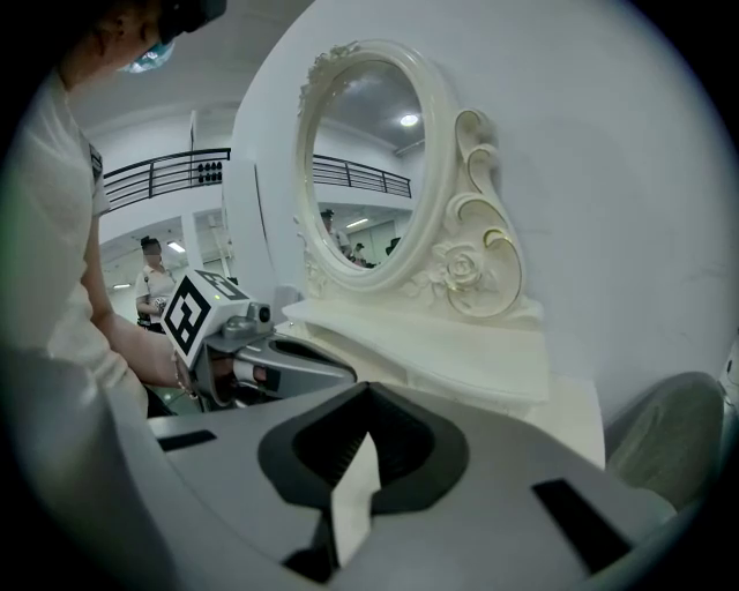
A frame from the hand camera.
which is deeper the surface at (300, 178) or the surface at (360, 290)
the surface at (300, 178)
Let me know how far beyond the surface at (246, 219) the surface at (218, 223) sits along the viewing direction. Measure in mm. Say it as you would aloud.
one thousand eight hundred forty-one millimetres
Quick one: the surface at (504, 366) or the surface at (258, 353), which is farther out from the camera?
the surface at (504, 366)
